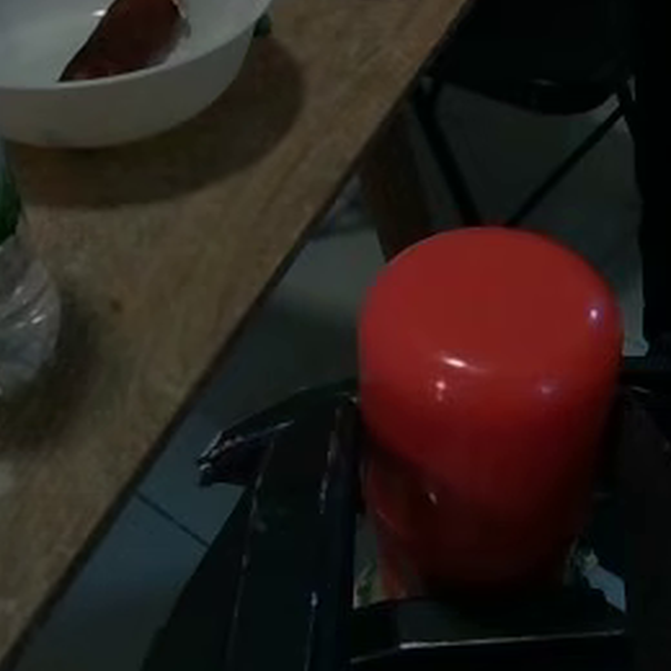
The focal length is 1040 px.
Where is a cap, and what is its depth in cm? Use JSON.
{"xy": [489, 378], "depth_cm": 9.8}
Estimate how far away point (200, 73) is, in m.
0.399
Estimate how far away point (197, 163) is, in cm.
42.1
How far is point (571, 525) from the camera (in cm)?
11.5
